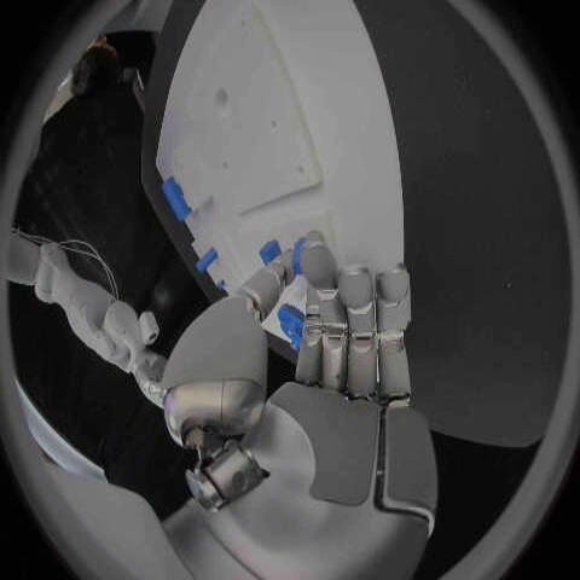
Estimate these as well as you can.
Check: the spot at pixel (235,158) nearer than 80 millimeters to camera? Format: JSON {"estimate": false}
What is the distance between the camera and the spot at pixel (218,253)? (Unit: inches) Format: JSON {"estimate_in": 10.0}
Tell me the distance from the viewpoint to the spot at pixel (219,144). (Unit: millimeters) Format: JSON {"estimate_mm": 123}
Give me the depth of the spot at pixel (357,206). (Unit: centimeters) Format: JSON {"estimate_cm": 9.8}
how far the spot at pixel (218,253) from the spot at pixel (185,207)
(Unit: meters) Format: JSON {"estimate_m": 0.082}
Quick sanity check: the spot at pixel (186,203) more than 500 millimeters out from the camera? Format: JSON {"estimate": false}
